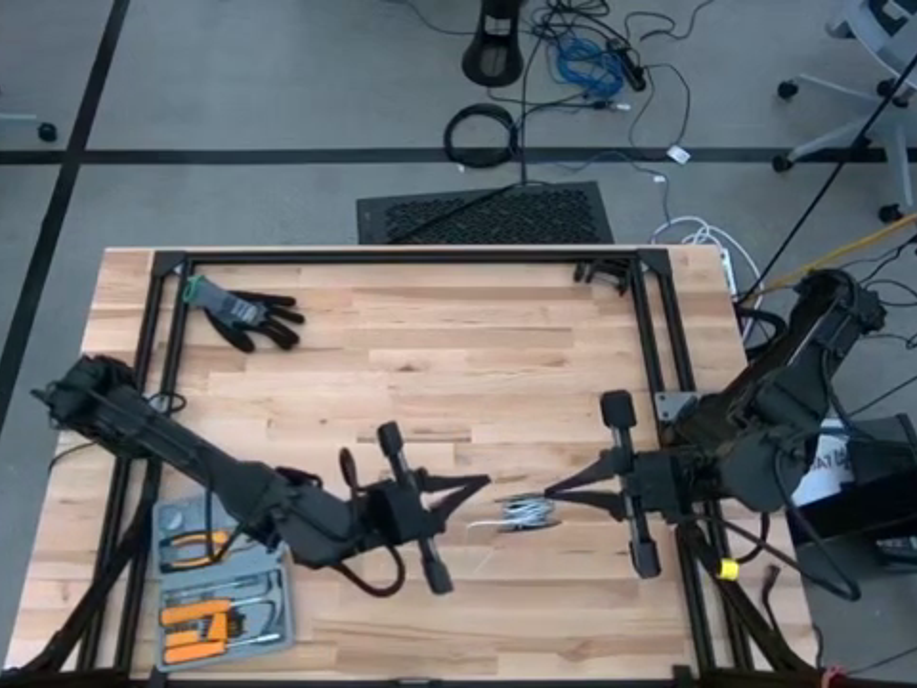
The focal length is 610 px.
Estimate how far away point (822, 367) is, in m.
0.616
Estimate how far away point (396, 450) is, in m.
0.620
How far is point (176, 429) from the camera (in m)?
0.630
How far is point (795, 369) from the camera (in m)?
0.610
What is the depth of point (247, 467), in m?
0.631
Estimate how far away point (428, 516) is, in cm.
62.2
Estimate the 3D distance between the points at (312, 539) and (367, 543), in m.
0.090
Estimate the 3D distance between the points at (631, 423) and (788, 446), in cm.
13.6
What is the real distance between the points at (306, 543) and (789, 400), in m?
0.477
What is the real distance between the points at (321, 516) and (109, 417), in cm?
25.0
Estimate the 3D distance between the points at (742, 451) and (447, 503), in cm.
27.7
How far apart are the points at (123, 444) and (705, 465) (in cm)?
76.6
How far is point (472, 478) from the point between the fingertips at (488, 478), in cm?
2.0
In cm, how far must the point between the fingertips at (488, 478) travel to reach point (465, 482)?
2.8
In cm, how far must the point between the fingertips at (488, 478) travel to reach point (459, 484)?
3.5
